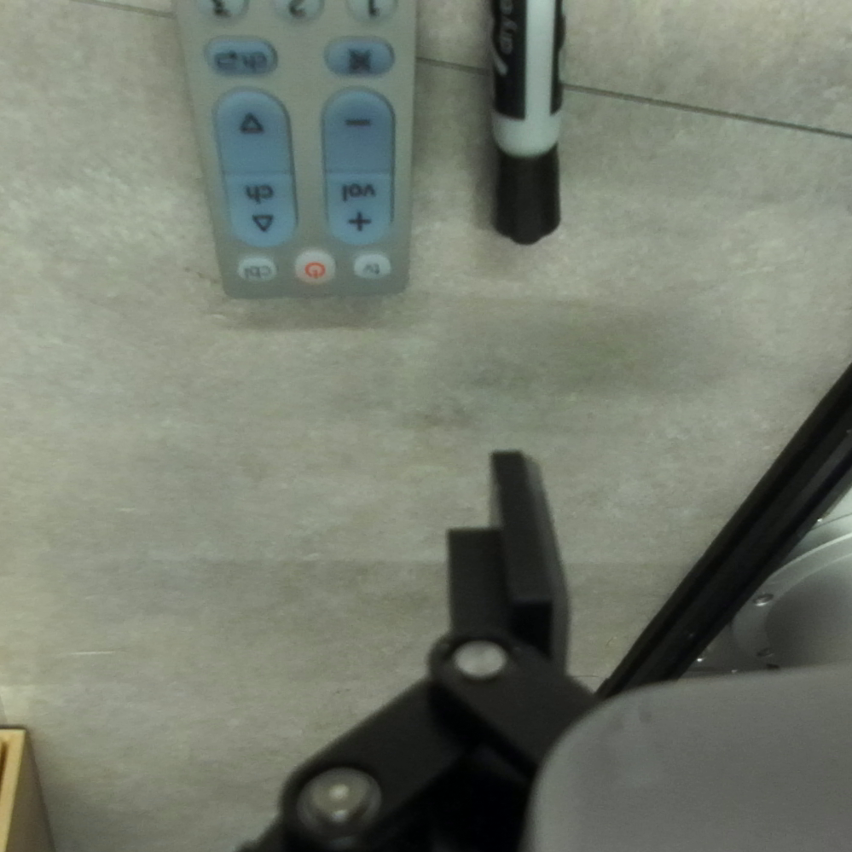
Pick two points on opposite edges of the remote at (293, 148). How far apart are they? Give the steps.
True size ≈ 4.6 cm
Edges: (199, 148), (411, 148)
Apparent size = 411 − 199 = 212 px
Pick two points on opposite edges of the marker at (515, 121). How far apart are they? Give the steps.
True size ≈ 1.6 cm
Edges: (491, 122), (559, 121)
Apparent size = √((559 − 491)² + (122 − 121)²) = 68 px
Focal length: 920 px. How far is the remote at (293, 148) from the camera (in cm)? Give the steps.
Distance = focal length × true size / apparent size = 920 × 4.6 / 212 = 20.0 cm
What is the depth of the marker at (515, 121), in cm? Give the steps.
Distance = focal length × true size / apparent size = 920 × 1.6 / 68 = 21.6 cm
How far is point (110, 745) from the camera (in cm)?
46.4
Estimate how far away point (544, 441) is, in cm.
32.3
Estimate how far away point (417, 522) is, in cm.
35.0
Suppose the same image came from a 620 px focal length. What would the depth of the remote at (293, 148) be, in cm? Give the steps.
Distance = focal length × true size / apparent size = 620 × 4.6 / 212 = 13.5 cm
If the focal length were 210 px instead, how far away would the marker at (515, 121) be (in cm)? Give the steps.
Distance = focal length × true size / apparent size = 210 × 1.6 / 68 = 4.9 cm
